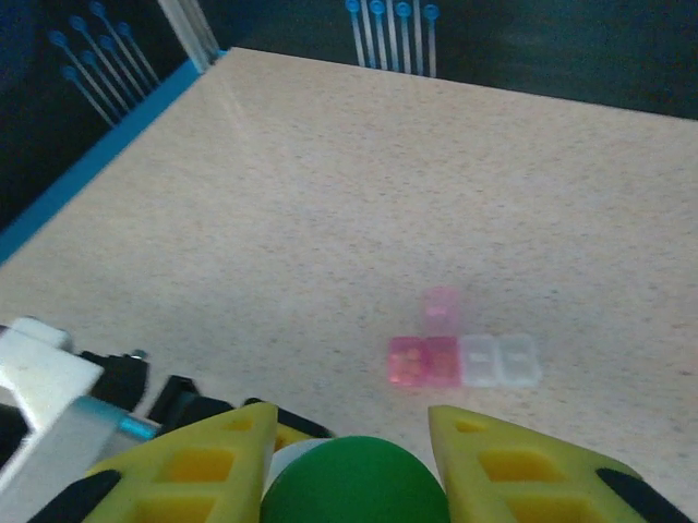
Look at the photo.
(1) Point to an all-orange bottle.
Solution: I'd need a view that shows the all-orange bottle, and this one doesn't.
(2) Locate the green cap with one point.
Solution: (354, 486)
